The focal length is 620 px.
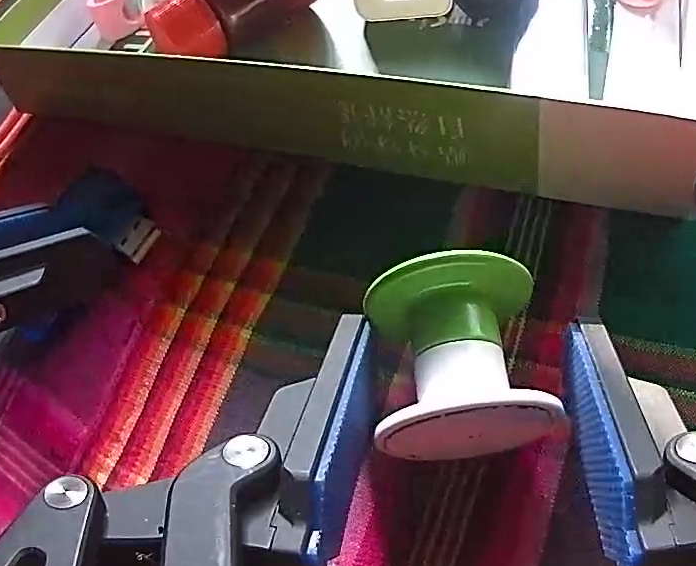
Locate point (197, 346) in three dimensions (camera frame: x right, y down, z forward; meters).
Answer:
(-0.038, 0.017, 0.152)

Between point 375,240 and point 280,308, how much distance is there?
2.9 centimetres

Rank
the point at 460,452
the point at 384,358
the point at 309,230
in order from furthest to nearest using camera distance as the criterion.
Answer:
the point at 309,230 → the point at 384,358 → the point at 460,452

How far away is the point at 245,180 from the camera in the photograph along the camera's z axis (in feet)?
0.57

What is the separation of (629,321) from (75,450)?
13.8 centimetres

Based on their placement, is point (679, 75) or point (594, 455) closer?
point (594, 455)

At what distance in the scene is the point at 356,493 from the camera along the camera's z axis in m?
0.12

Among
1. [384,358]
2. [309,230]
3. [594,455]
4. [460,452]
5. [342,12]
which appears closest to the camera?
[594,455]

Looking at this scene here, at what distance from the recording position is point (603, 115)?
11.5 centimetres

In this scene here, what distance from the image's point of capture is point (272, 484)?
84 mm

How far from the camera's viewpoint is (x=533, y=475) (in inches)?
4.60

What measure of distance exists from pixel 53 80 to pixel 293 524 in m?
0.17

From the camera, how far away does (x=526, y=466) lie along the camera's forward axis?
0.387 feet

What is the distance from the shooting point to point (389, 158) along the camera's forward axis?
156mm

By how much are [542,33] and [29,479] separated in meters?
0.19

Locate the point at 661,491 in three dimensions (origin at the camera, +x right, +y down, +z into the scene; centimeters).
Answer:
(4.0, 3.0, 7.2)

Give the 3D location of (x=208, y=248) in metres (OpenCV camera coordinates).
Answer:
(-0.038, -0.009, 0.166)

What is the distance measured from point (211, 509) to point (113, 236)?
4.27 inches

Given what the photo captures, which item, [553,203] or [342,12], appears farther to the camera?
[342,12]

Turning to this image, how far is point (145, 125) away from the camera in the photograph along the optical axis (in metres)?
0.19

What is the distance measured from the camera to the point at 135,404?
0.484 ft

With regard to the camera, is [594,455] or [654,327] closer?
[594,455]

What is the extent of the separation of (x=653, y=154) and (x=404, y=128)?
58 mm
